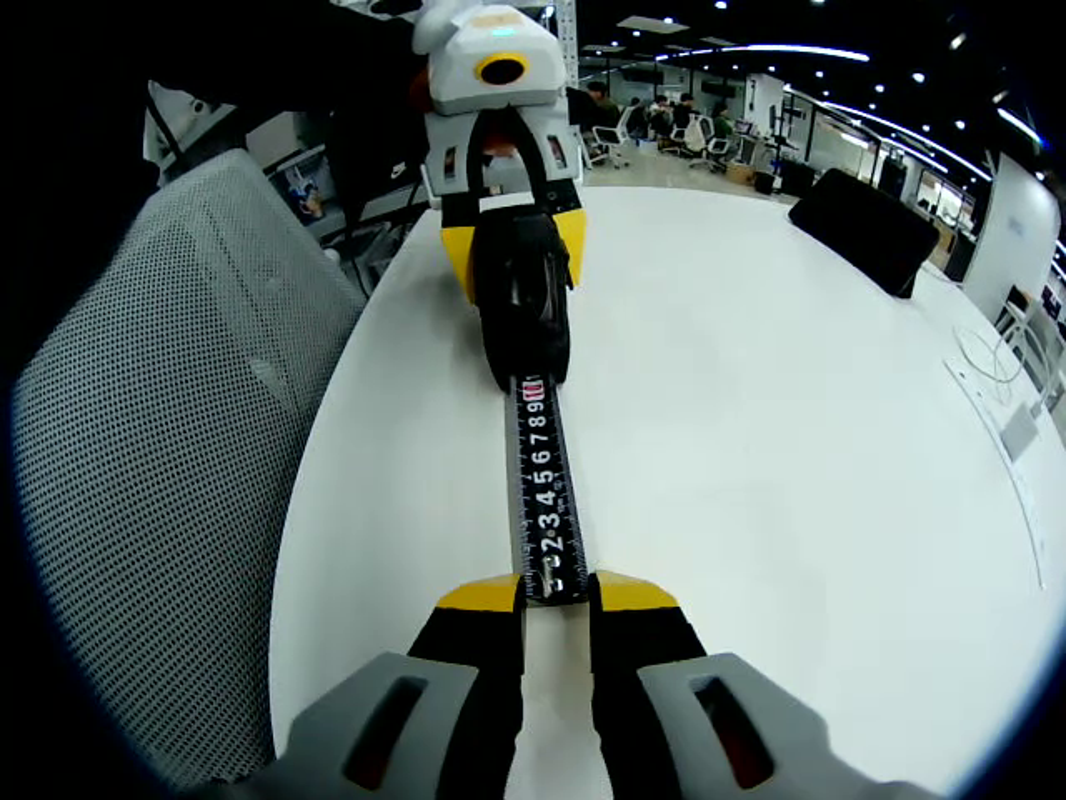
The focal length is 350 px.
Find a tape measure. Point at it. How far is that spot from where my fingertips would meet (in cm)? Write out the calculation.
Where the fingertips would meet: at (557, 570), depth ≈ 12.5 cm
Tape measure: at (542, 487), depth ≈ 14.1 cm
Forward = object depth - fingertip depth = 14.1 - 12.5 = 1.6 cm
Right of the fingertips ≈ -0.6 cm
Down from the fingertips ≈ -3.0 cm
Straight-line distance = √(forward² + right² + down²) = √(1.6² + (-0.6)² + (-3.0)²) = 3.5 cm
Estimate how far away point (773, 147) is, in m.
3.003
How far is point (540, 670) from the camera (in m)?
0.102
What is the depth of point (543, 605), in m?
0.117
